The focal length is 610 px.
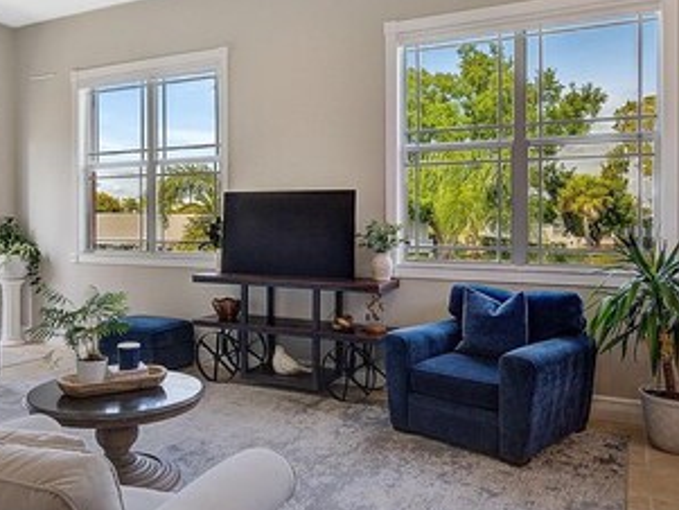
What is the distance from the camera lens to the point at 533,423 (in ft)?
10.6

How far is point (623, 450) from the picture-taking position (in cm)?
355

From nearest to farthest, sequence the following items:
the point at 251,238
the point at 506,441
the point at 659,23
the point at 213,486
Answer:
the point at 213,486 → the point at 506,441 → the point at 659,23 → the point at 251,238

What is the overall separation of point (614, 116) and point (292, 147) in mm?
2332

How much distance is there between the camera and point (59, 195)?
604cm

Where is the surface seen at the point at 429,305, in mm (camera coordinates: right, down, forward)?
(634, 355, 4538)

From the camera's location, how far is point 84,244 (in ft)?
19.7

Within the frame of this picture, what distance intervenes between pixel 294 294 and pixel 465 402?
1944 millimetres

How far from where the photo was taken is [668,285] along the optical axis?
338 cm

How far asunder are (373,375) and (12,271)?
3890 mm

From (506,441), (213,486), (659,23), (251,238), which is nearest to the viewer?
(213,486)

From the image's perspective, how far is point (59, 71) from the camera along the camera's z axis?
19.5 ft

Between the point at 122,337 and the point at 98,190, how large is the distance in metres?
1.91

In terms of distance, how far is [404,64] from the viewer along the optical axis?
15.1 feet

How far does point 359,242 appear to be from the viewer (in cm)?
471

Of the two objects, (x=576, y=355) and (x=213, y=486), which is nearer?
(x=213, y=486)

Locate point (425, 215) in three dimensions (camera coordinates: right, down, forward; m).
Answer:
(0.62, -0.31, 4.64)

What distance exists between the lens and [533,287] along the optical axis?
424cm

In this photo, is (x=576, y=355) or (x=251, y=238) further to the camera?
(x=251, y=238)

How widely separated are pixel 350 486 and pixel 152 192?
12.1 feet

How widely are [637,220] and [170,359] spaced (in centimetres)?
356

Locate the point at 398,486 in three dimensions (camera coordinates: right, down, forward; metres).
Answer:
(0.27, 1.10, 3.03)
